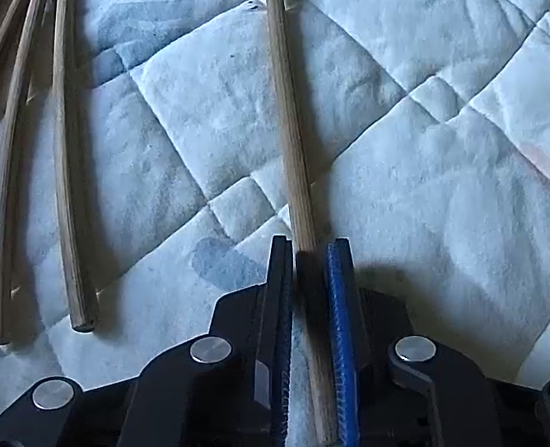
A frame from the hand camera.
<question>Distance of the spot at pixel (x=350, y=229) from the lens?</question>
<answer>I'd say 0.140 meters.</answer>
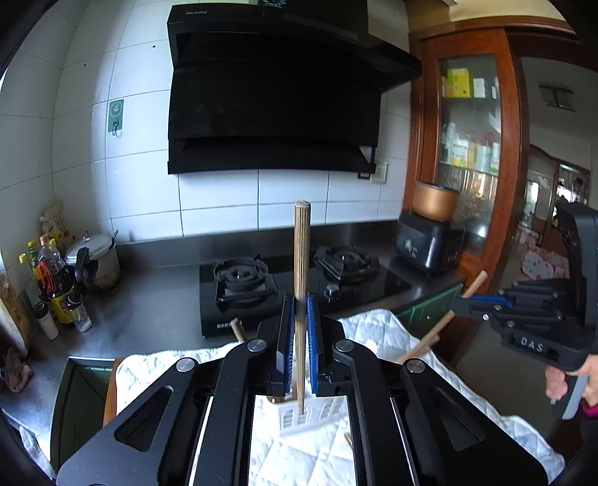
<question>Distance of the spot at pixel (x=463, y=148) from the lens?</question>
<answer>I'd say 0.886 meters.</answer>
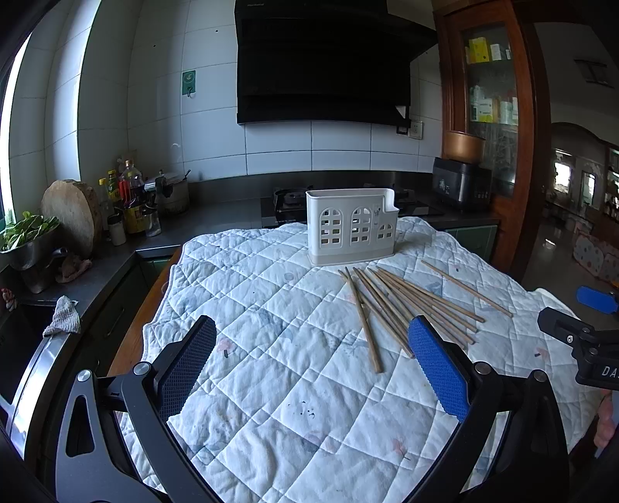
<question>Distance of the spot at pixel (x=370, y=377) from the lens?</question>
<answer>I'd say 0.241 meters.</answer>
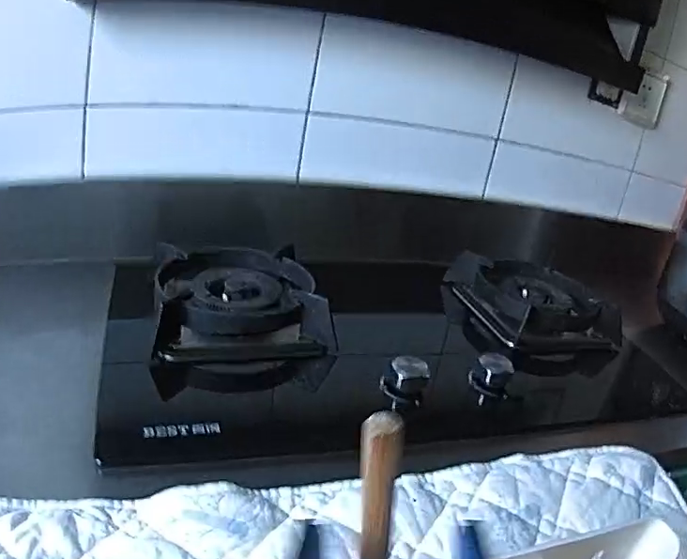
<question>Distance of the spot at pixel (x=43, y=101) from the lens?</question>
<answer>I'd say 0.724 meters.</answer>
